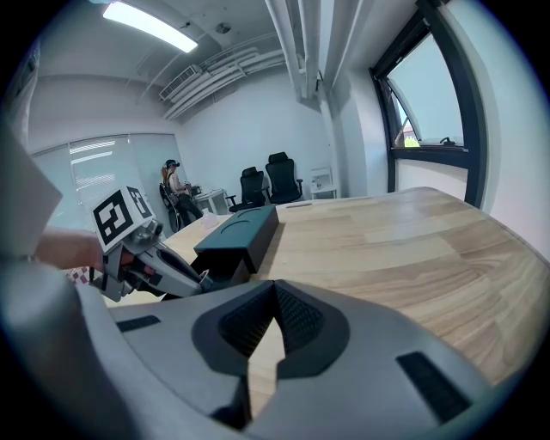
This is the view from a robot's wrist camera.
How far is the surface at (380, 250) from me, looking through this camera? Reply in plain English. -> The surface at (380, 250) sits about 0.22 meters away.
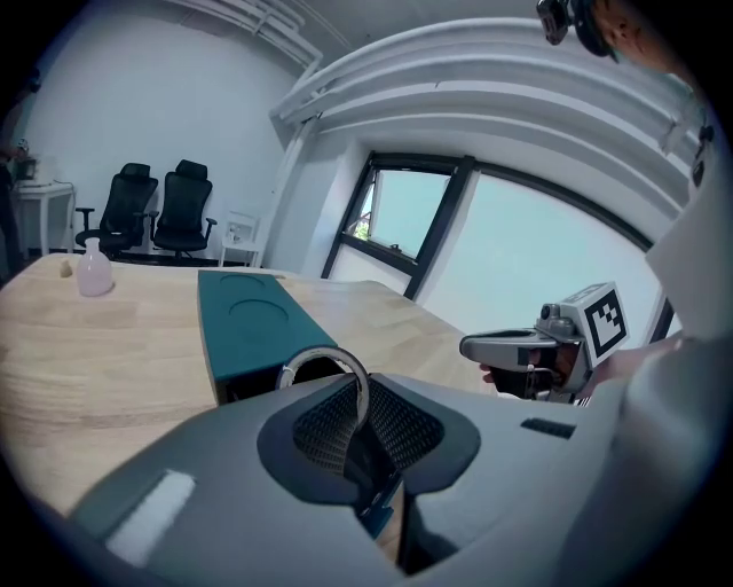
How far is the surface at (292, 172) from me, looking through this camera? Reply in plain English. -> The surface at (292, 172) sits about 1.80 meters away.
